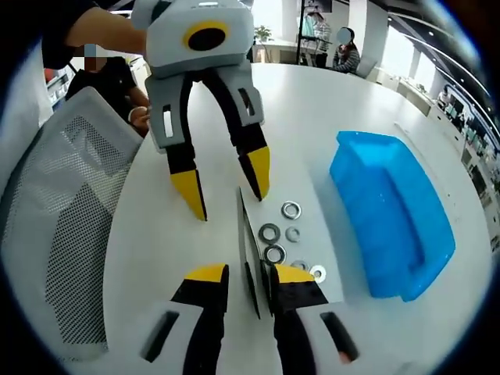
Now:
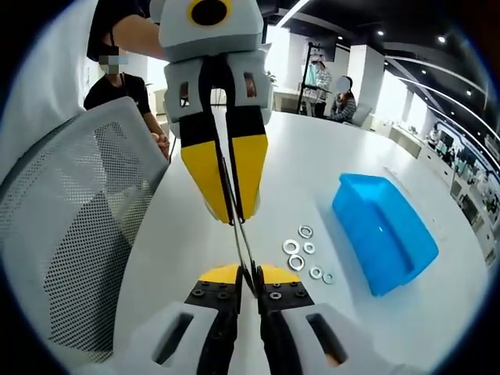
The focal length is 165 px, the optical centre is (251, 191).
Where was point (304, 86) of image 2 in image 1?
[301, 37]
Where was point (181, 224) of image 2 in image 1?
[151, 210]
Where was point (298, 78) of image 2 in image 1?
[295, 30]
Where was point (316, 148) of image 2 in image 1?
[313, 100]
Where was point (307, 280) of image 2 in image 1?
hidden
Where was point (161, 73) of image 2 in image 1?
hidden
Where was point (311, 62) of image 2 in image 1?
[307, 14]
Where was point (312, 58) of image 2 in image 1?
[307, 9]
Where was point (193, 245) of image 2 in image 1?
[161, 234]
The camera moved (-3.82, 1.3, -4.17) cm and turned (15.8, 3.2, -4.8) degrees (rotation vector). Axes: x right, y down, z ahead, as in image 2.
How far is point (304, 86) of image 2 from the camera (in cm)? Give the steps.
Match in image 1: (301, 37)
Lens distortion: too large to triangulate
Depth by eye ≈ 151.5 cm
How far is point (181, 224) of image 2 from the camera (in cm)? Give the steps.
Match in image 1: (151, 210)
Lens distortion: too large to triangulate
Depth by eye ≈ 18.2 cm
